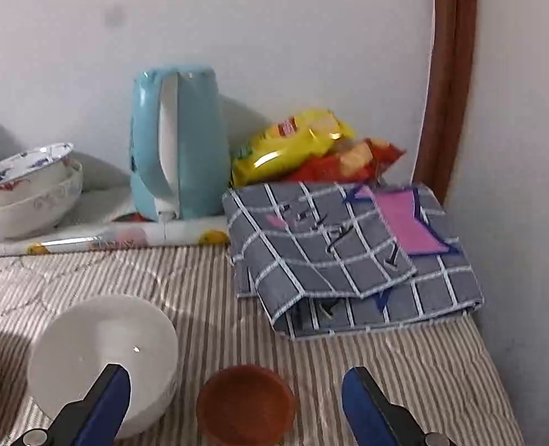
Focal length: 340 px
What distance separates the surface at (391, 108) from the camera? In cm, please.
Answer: 56.0 centimeters
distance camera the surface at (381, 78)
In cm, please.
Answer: 53.0 centimeters
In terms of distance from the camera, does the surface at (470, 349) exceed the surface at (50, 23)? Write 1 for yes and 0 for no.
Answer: 0
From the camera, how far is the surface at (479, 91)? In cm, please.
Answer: 45.3 centimeters
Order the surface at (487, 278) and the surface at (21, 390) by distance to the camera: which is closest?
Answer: The surface at (21, 390)
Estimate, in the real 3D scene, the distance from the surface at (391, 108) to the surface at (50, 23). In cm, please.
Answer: 58.8 centimeters
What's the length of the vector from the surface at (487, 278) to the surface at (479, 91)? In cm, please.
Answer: 29.5 centimeters
